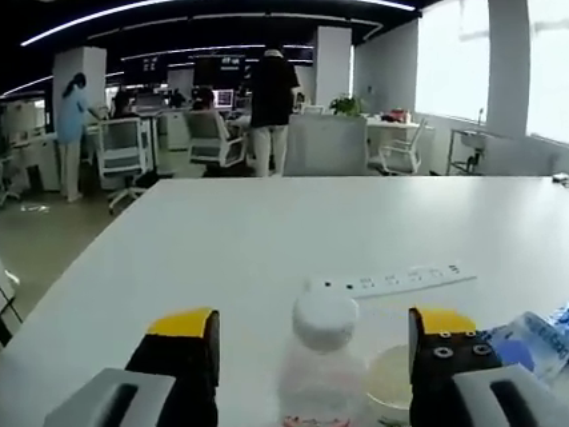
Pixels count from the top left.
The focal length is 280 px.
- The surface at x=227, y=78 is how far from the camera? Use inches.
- The surface at x=227, y=78 sits about 120in away.
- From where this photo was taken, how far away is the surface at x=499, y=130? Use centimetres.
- It's about 219cm away.
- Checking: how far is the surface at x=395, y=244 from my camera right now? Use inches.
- The camera is 20in from the surface at x=395, y=244.
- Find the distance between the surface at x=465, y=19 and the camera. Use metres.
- About 2.39m from the camera.
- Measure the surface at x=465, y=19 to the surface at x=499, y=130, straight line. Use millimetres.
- About 1650mm.
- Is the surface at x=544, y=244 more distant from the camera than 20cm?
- Yep.
